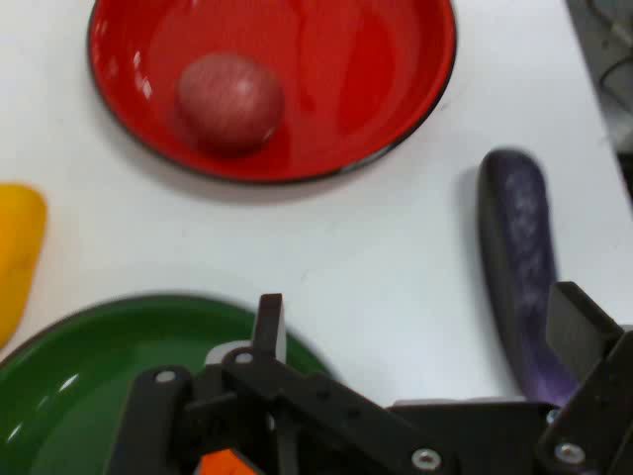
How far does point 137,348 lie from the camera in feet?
1.097

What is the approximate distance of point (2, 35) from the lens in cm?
44.4

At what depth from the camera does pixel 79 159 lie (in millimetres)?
398

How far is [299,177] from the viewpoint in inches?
13.83

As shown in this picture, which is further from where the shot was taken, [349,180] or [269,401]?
[349,180]

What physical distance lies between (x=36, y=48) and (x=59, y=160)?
101 millimetres

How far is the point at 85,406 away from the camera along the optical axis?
1.087ft

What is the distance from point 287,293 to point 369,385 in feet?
0.232

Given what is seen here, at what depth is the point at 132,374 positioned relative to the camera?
33.3 cm

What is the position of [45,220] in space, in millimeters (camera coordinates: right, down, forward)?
(-157, -10, 350)

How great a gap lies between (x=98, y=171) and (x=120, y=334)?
121 mm

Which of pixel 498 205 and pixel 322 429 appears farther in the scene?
pixel 498 205

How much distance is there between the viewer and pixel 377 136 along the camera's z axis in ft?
1.261

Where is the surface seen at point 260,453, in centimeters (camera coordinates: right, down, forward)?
(-1.2, 4.8, 13.3)

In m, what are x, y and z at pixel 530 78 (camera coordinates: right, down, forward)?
(0.151, -0.112, 0.426)

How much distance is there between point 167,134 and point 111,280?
0.102 metres

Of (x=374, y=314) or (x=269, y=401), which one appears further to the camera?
(x=374, y=314)

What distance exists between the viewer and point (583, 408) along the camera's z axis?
105 mm

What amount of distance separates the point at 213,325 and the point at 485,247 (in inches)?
6.48

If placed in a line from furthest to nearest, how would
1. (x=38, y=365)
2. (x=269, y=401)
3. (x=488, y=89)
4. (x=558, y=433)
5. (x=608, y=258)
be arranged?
(x=488, y=89) → (x=608, y=258) → (x=38, y=365) → (x=269, y=401) → (x=558, y=433)

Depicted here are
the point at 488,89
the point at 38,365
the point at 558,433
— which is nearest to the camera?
the point at 558,433

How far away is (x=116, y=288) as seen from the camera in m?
0.357

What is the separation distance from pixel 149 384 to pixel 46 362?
0.746ft
